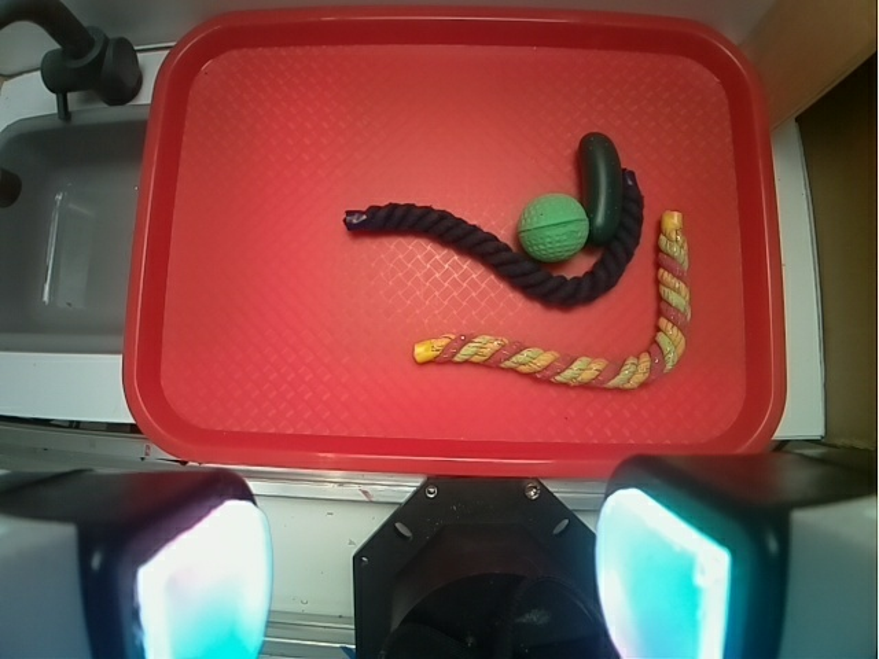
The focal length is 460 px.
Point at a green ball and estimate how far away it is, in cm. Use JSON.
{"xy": [554, 228], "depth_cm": 25.7}
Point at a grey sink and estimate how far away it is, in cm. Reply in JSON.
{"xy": [69, 234], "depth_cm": 32.6}
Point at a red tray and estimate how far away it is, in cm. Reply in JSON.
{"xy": [275, 275], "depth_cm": 30.0}
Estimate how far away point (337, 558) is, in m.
0.28
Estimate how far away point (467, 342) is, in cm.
28.1
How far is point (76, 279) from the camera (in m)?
0.32
